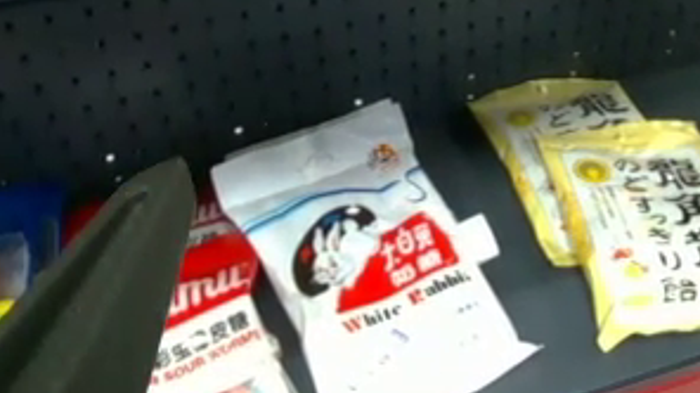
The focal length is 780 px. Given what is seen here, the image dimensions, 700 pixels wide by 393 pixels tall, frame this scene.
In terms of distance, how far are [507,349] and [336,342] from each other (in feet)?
0.339

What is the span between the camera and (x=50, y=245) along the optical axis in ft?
1.802

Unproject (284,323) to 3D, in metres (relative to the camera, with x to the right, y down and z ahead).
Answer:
(-0.040, 0.081, 0.493)

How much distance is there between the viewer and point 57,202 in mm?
582

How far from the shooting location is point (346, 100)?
61.0 cm

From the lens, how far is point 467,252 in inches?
19.41

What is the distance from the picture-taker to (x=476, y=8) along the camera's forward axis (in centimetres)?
58.6

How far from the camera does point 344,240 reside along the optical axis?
19.38 inches

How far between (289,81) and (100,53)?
130mm

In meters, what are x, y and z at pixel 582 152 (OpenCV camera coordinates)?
(0.171, -0.031, 0.556)

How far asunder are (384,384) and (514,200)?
18.7cm

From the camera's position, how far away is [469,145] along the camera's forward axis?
610 millimetres

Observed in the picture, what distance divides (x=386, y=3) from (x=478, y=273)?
0.209 metres

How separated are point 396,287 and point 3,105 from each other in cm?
28.8

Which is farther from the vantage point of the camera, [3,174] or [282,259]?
[3,174]

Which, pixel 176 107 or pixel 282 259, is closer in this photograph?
pixel 282 259

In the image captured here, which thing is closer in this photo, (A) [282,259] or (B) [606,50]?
(A) [282,259]

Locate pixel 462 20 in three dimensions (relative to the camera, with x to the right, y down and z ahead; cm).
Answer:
(8.6, -13.2, 58.9)

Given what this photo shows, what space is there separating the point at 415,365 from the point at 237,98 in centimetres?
24.6

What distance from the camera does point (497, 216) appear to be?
554 millimetres

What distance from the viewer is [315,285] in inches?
18.56
